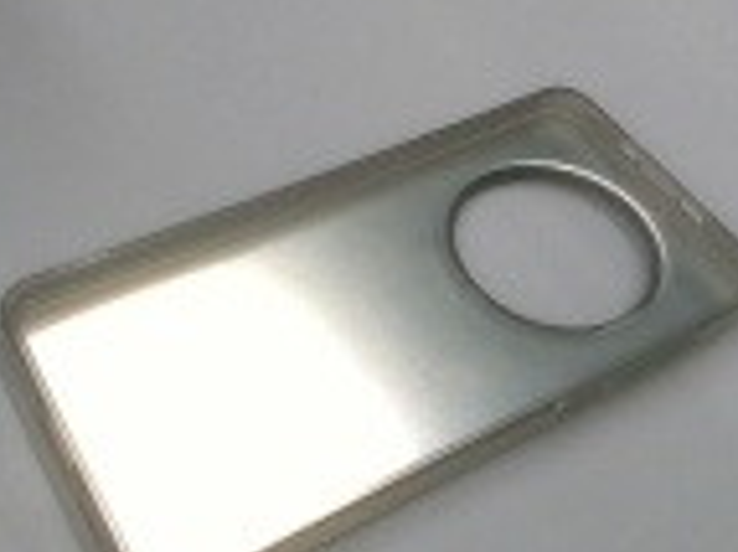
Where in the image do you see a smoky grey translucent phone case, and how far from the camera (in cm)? (x=379, y=332), 25.8 cm
